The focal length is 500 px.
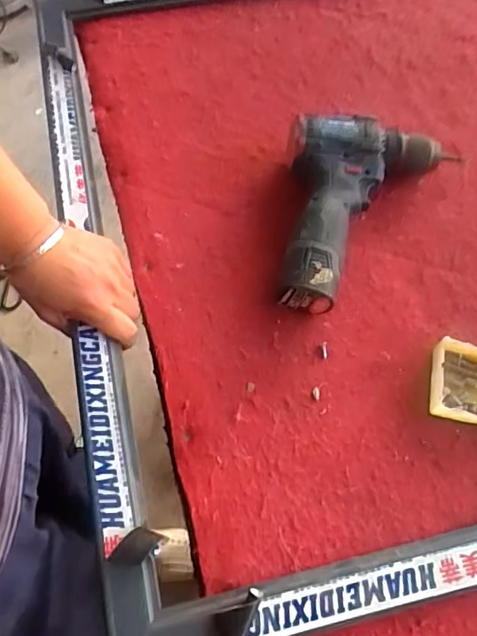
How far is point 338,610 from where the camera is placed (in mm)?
352

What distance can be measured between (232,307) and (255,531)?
0.188m

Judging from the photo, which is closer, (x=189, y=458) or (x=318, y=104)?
(x=189, y=458)

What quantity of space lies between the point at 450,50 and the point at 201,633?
0.692 m

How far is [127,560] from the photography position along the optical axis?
1.176 feet

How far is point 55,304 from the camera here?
0.414 metres

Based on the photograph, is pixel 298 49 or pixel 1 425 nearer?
pixel 1 425

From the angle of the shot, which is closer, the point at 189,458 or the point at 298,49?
the point at 189,458

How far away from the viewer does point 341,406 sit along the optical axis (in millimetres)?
422

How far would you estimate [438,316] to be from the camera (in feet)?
1.515

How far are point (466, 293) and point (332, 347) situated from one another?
14.5 centimetres

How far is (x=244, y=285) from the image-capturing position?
0.463 meters

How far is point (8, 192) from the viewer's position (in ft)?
1.217

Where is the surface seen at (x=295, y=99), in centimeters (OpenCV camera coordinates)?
(6.2, -23.8, 54.4)

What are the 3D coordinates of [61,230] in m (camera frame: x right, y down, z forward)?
(-0.147, -0.072, 0.416)

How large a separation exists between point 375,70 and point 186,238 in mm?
318

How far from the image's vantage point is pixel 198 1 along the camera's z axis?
611 mm

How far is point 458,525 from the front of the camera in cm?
38.6

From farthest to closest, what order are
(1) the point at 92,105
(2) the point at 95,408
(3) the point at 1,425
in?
(1) the point at 92,105, (2) the point at 95,408, (3) the point at 1,425

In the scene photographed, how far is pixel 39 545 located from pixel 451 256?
436 millimetres

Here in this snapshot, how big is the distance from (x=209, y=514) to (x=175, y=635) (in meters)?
0.082

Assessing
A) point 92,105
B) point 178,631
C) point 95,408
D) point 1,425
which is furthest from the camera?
point 92,105

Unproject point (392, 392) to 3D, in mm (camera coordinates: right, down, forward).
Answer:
(133, 64, 429)
